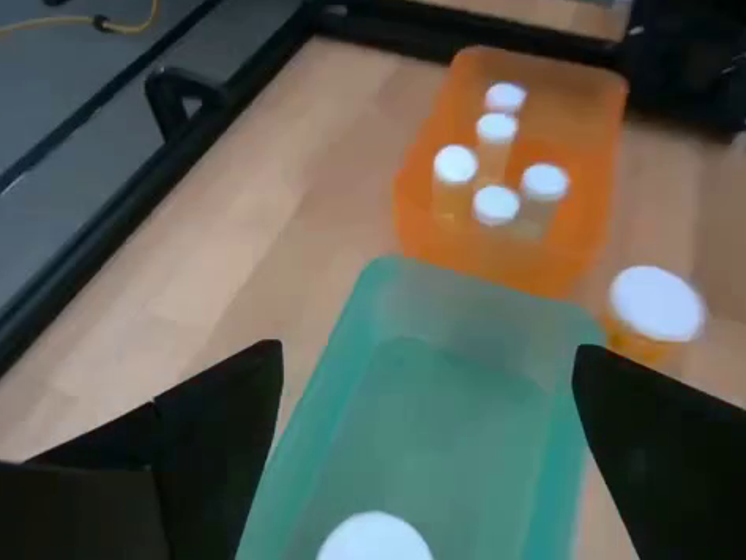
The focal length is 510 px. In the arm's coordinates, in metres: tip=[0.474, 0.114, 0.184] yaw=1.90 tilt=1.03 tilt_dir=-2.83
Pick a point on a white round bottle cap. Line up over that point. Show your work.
White round bottle cap: at (496, 199)
Where the gripper would land: (403, 517)
Gap right in the picture ≈ 0.059 m
Gap up in the picture ≈ 0.178 m
Picture right, in the arm's axes = (cos(yaw), sin(yaw)) = (cos(1.90), sin(1.90)) = (-0.323, 0.946)
Picture up, in the arm's axes = (-sin(yaw), cos(yaw)) = (-0.946, -0.323)
Move = gap right * picture right + gap up * picture up = 0.059 * (-0.323, 0.946) + 0.178 * (-0.946, -0.323) = (-0.187, -0.002) m
New position = tip + move = (0.474, 0.114) + (-0.187, -0.002) = (0.287, 0.112) m
Length of the move = sqrt((-0.187)^2 + (-0.002)^2) = 0.187 m
Already lined up (within 0.02 m)? 0.187 >= 0.02, so no
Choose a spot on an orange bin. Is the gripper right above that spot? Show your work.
Orange bin: at (573, 109)
Where the gripper would land: (403, 517)
Gap right in the picture ≈ 0.135 m
Gap up in the picture ≈ 0.289 m
Picture right, in the arm's axes = (cos(yaw), sin(yaw)) = (cos(1.90), sin(1.90)) = (-0.323, 0.946)
Picture up, in the arm's axes = (-sin(yaw), cos(yaw)) = (-0.946, -0.323)
Move = gap right * picture right + gap up * picture up = 0.135 * (-0.323, 0.946) + 0.289 * (-0.946, -0.323) = (-0.317, 0.034) m
New position = tip + move = (0.474, 0.114) + (-0.317, 0.034) = (0.157, 0.148) m
Length of the move = sqrt((-0.317)^2 + 0.034^2) = 0.319 m
Lined up (within 0.02 m)? 0.319 >= 0.02, so no
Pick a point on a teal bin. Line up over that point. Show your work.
Teal bin: at (432, 439)
Where the gripper would land: (403, 517)
Gap right in the picture ≈ 0.021 m
Gap up in the picture ≈ 0.058 m
Picture right, in the arm's axes = (cos(yaw), sin(yaw)) = (cos(1.90), sin(1.90)) = (-0.323, 0.946)
Picture up, in the arm's axes = (-sin(yaw), cos(yaw)) = (-0.946, -0.323)
Move = gap right * picture right + gap up * picture up = 0.021 * (-0.323, 0.946) + 0.058 * (-0.946, -0.323) = (-0.062, 0.001) m
New position = tip + move = (0.474, 0.114) + (-0.062, 0.001) = (0.412, 0.115) m
Length of the move = sqrt((-0.062)^2 + 0.001^2) = 0.062 m
Already lined up (within 0.02 m)? 0.062 >= 0.02, so no
